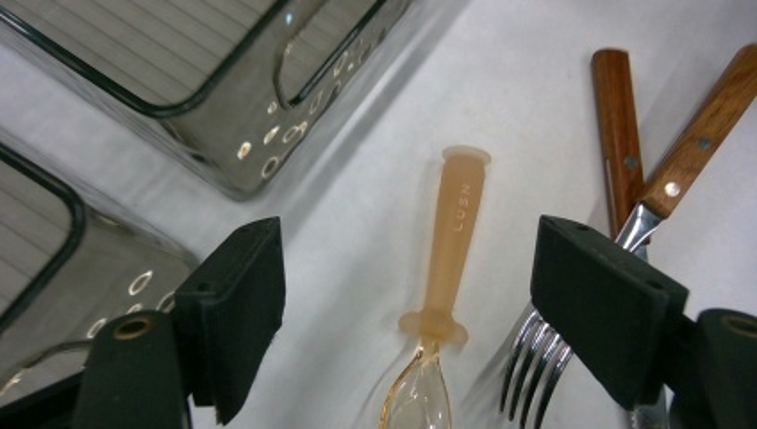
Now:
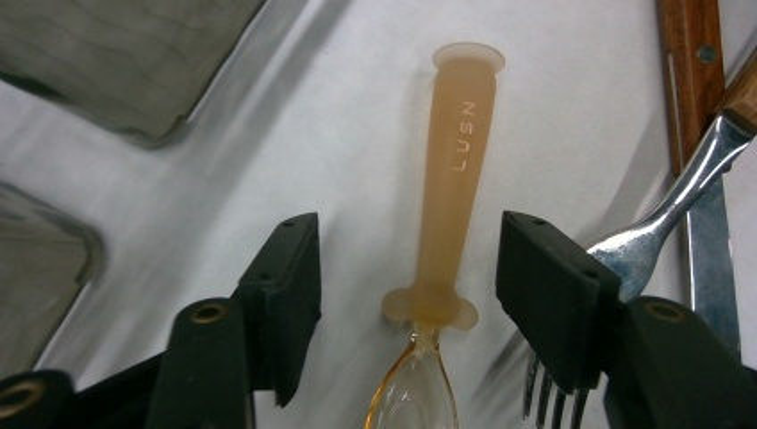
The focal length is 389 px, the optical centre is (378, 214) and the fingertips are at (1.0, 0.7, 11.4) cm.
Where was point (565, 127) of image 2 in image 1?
[534, 206]
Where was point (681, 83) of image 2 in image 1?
[614, 180]
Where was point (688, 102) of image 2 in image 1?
[619, 193]
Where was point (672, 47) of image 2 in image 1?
[608, 155]
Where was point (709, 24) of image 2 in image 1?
[632, 142]
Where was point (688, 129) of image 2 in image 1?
[620, 212]
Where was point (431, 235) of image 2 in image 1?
[436, 275]
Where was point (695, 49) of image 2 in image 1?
[622, 157]
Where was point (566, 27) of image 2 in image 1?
[536, 137]
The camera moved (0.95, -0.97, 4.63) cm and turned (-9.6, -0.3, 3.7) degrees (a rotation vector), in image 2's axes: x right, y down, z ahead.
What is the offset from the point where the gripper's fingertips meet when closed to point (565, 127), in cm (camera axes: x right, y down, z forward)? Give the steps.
In image 1: (534, 206)
Lens distortion: small
Without the rotation = (534, 206) rotated by (9.6, 0.3, -3.7) degrees = (537, 129)
Disparity in x = 537 − 565 = -28 px
Pixels from centre = 537 − 378 = 159 px
Depth = (focal length × move right − pixels from centre × move ahead) ÷ disparity = (389 × 0.95 − 159 × 4.63) ÷ (-28) = (369.55 − 736.17) ÷ (-28) = -366.62 ÷ (-28) = 13.1 cm
Right of the camera = (x − centre x) × depth ÷ focal length = (565 − 378) × 13.1 ÷ 389 = 6.3 cm
Down from the camera = (y − centre y) × depth ÷ focal length = (127 − 214) × 13.1 ÷ 389 = -2.9 cm
From the fingertips = (right, down, depth) − fingertips = (6.3, -2.9, 13.1) − (1.0, 0.7, 11.4) = (5.3, -3.6, 1.7) cm
Is that point where the fingertips would close? no
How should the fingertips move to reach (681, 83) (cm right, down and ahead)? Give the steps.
In image 1: (614, 180)
Lens distortion: small
Without the rotation = (614, 180) rotated by (9.6, 0.3, -3.7) degrees = (620, 96)
Disparity in x = 620 − 681 = -61 px
Pixels from centre = 620 − 378 = 242 px
Depth = (focal length × move right − pixels from centre × move ahead) ÷ disparity = (389 × 0.95 − 242 × 4.63) ÷ (-61) = (369.55 − 1120.46) ÷ (-61) = -750.91 ÷ (-61) = 12.3 cm
Right of the camera = (x − centre x) × depth ÷ focal length = (681 − 378) × 12.3 ÷ 389 = 9.6 cm
Down from the camera = (y − centre y) × depth ÷ focal length = (83 − 214) × 12.3 ÷ 389 = -4.1 cm
From the fingertips = (right, down, depth) − fingertips = (9.6, -4.1, 12.3) − (1.0, 0.7, 11.4) = (8.6, -4.8, 0.9) cm
Is that point where the fingertips would close? no
